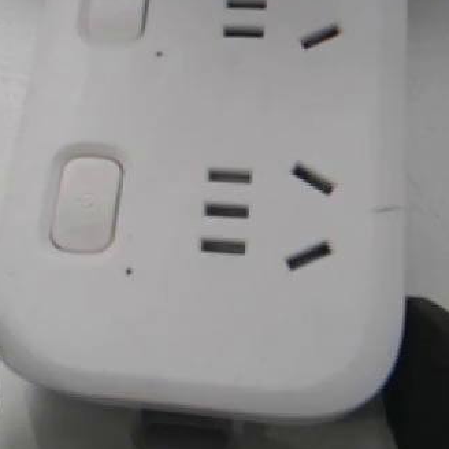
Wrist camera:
Query: If the switch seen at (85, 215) gets towed away from the middle of the image, which side goes first, left or right?
Options: left | right
Result: left
Query: Scanning the picture right to left like Arabic text, which would you reach first, the power strip or the switch?
Options: the power strip | the switch
Result: the power strip
